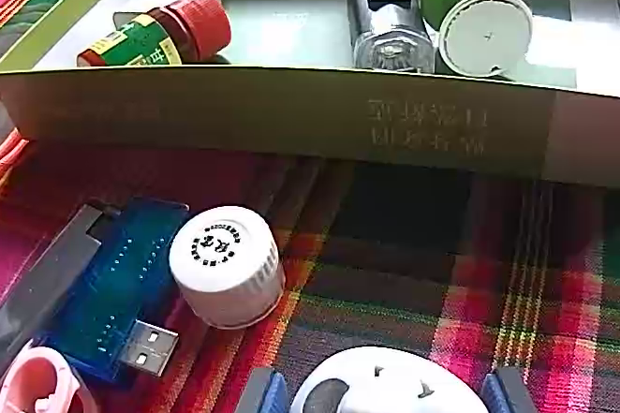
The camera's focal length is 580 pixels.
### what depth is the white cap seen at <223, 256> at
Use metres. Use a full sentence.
The white cap seen at <223, 256> appears at a camera distance of 0.136 m.

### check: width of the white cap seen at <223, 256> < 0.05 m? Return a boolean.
True

